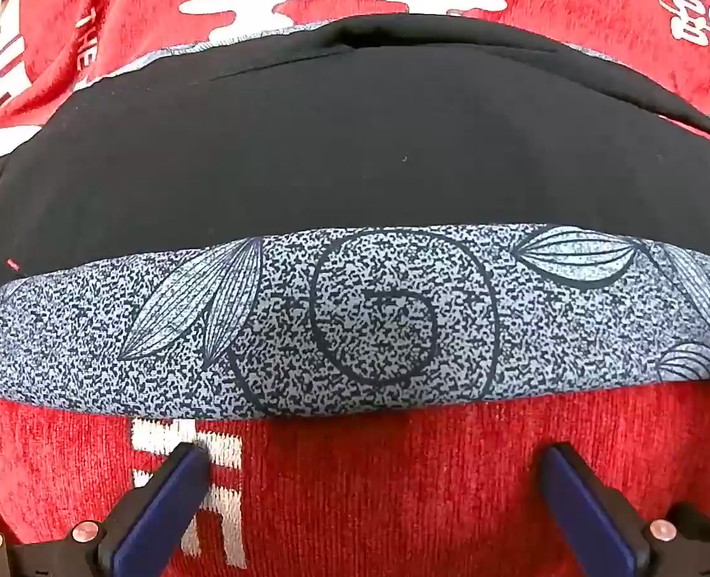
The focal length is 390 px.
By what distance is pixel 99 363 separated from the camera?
0.107 m

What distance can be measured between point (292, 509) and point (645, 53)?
0.622 meters

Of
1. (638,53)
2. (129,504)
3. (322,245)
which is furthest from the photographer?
(638,53)

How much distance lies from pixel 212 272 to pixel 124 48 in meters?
0.468

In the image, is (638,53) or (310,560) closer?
(310,560)

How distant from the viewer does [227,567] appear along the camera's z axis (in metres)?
0.090

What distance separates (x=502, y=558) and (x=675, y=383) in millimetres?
83

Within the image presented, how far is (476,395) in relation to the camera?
9.9cm

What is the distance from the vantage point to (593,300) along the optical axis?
0.341 ft

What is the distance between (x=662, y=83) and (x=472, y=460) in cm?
58.3

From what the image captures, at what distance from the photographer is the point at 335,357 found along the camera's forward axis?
0.103 meters

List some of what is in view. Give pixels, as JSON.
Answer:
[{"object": "grey leaf-print band", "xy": [382, 321]}]

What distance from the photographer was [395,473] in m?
0.096

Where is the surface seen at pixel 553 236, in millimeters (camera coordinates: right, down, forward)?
(62, -18, 112)

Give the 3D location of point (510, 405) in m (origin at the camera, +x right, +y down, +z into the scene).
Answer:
(0.044, 0.032, 0.102)

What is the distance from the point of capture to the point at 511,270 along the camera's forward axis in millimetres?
108

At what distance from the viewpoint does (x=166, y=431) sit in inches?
3.97

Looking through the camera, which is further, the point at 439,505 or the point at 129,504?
the point at 439,505
